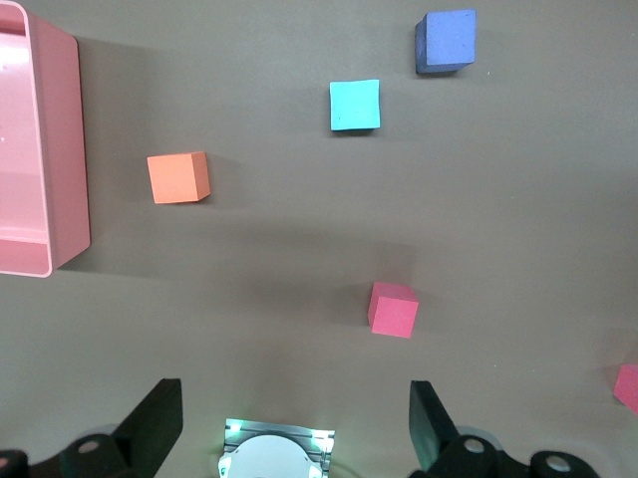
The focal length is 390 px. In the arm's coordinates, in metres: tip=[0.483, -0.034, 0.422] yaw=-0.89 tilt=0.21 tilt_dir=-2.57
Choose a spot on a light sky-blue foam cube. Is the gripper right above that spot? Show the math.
Light sky-blue foam cube: at (353, 99)
Spot straight below the gripper: (321, 199)
Error right in the picture ~ 0.044 m
Error up in the picture ~ 0.137 m
Picture right, in the arm's axes = (cos(yaw), sin(yaw)) = (cos(-0.89), sin(-0.89)) = (0.629, -0.777)
Picture up, in the arm's axes = (-sin(yaw), cos(yaw)) = (0.777, 0.629)
Move = error right * picture right + error up * picture up = 0.044 * (0.629, -0.777) + 0.137 * (0.777, 0.629) = (0.134, 0.052) m
Target = tip + move = (0.483, -0.034) + (0.134, 0.052) = (0.617, 0.018) m
Length of the move = sqrt(0.134**2 + 0.052**2) = 0.144 m
Lined up (within 0.02 m)? 0.144 >= 0.02, so no
